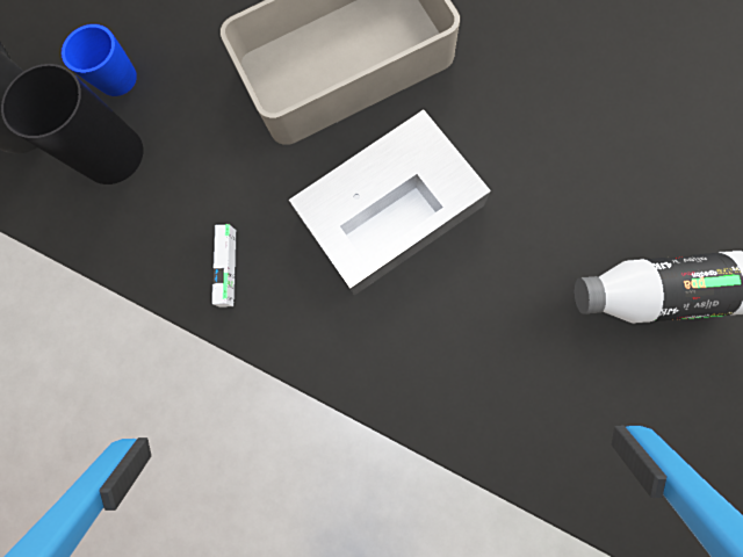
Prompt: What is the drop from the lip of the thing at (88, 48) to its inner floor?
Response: about 4.2 cm

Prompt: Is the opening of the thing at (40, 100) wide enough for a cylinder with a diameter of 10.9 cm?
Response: no

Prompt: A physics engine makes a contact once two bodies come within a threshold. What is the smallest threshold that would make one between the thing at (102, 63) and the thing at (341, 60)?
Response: about 10.4 cm

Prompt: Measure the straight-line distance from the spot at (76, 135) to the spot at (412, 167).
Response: about 28.4 cm

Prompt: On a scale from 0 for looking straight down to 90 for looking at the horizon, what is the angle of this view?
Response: about 13°

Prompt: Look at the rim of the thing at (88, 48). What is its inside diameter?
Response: about 4.7 cm

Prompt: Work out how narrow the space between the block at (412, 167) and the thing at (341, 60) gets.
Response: about 4.9 cm

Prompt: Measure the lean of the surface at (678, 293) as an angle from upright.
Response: about 73°

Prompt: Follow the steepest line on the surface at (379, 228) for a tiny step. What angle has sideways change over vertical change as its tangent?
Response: about 90°

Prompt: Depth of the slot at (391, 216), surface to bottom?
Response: about 3.1 cm

